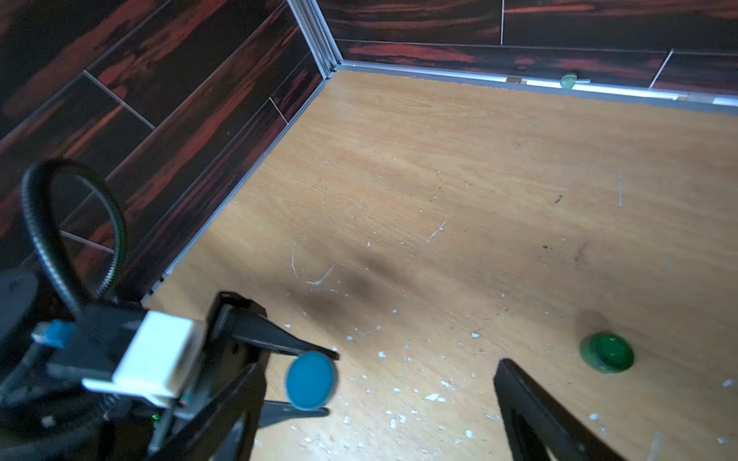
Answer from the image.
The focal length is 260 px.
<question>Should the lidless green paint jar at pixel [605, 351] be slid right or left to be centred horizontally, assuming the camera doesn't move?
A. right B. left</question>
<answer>B.</answer>
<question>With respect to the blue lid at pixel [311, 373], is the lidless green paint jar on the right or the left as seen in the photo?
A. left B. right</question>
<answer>B.</answer>
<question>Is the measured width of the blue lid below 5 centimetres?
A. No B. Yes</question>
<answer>B.</answer>
